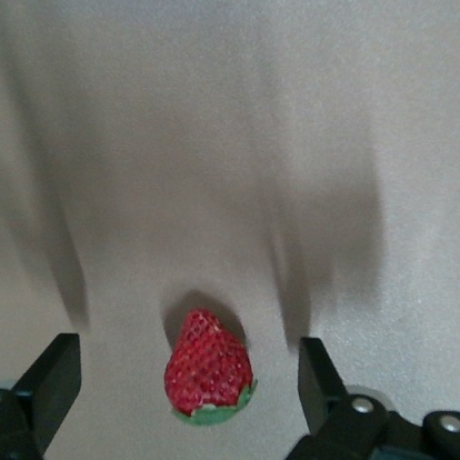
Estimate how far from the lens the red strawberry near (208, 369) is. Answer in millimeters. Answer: 140mm.
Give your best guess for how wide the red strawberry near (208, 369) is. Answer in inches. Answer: 1.2in.
